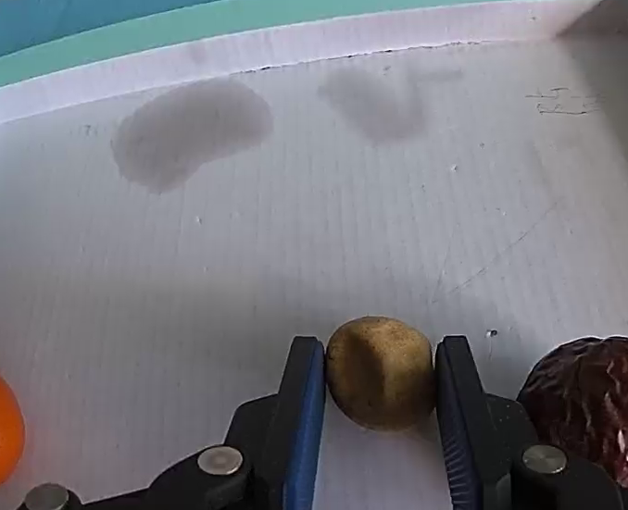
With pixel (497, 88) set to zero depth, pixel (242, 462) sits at -4.0 inches.
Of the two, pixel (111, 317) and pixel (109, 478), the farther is pixel (111, 317).
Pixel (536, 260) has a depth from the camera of 5.8 inches.
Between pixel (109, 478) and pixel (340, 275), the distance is 3.3 inches.
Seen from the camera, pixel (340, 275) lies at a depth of 6.1 inches.
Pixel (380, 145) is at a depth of 7.0 inches.
